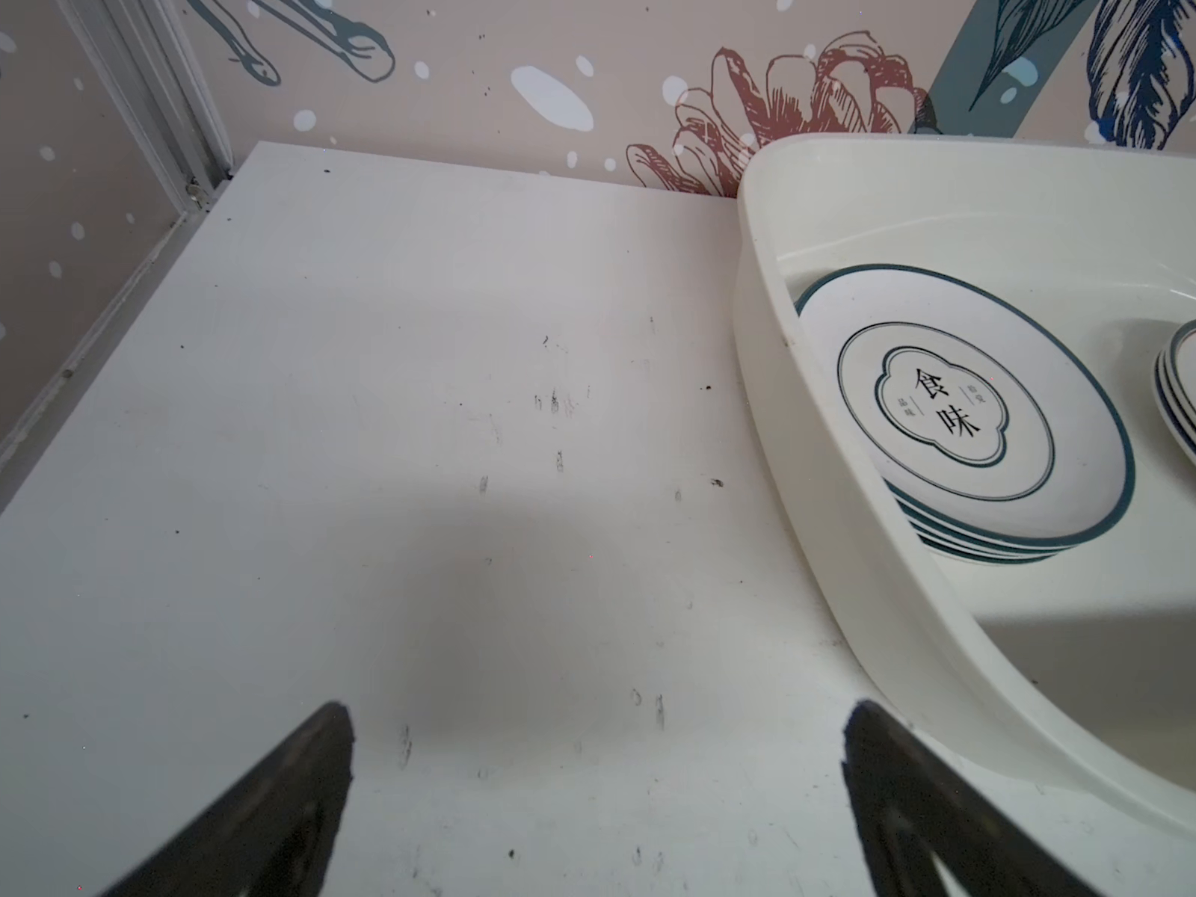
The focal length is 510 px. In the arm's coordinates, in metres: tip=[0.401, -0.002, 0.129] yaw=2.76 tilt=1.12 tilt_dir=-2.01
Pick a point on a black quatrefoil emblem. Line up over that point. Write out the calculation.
Black quatrefoil emblem: pixel (969, 420)
Where the gripper would land: (555, 787)
Error right in the picture: about 0.218 m
Error up in the picture: about 0.154 m
Picture right, in the arm's axes = (cos(yaw), sin(yaw)) = (cos(2.76), sin(2.76)) = (-0.928, 0.372)
Picture up, in the arm's axes = (-sin(yaw), cos(yaw)) = (-0.372, -0.928)
Move = error right * picture right + error up * picture up = 0.218 * (-0.928, 0.372) + 0.154 * (-0.372, -0.928) = (-0.260, -0.062) m
Target = tip + move = (0.401, -0.002) + (-0.260, -0.062) = (0.141, -0.064) m
Length of the move = sqrt((-0.260)^2 + (-0.062)^2) = 0.267 m
Lined up before the move (within 0.02 m)? 0.267 >= 0.02, so no
